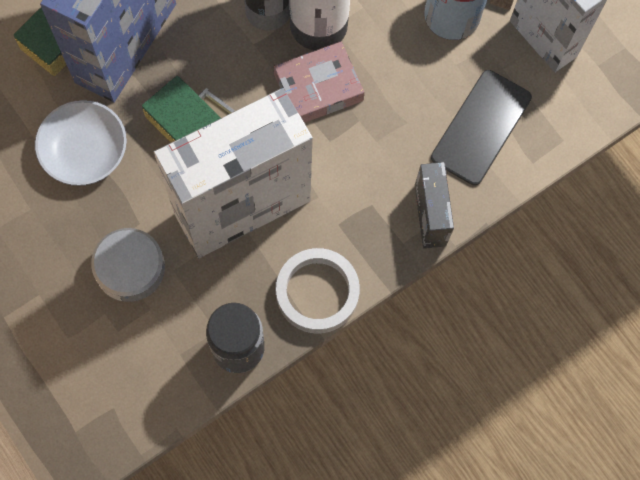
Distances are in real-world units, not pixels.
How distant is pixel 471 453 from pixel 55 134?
96.2cm

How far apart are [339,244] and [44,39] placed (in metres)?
0.454

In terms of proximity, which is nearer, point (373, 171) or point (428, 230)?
point (428, 230)

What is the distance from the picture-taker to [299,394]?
6.622 ft

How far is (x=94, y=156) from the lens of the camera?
1.432m

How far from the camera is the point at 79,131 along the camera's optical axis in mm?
1441

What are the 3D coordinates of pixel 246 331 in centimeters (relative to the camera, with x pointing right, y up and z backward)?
(-8.1, -10.1, -126.3)

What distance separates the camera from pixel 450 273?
208.8 centimetres

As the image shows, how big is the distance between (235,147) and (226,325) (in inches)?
7.86

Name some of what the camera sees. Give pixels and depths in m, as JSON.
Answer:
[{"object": "bowl", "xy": [80, 142], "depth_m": 1.437}]

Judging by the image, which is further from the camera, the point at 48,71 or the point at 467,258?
the point at 467,258

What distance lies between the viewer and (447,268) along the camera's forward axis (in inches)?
82.33

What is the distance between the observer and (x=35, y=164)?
1.431m

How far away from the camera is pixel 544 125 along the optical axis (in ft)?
4.790

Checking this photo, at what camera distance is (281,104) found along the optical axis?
1.232 m

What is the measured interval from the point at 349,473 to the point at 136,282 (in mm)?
769

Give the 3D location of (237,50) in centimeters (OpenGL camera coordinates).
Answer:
(-10.7, 24.6, -148.2)

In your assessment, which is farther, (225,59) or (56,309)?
(225,59)
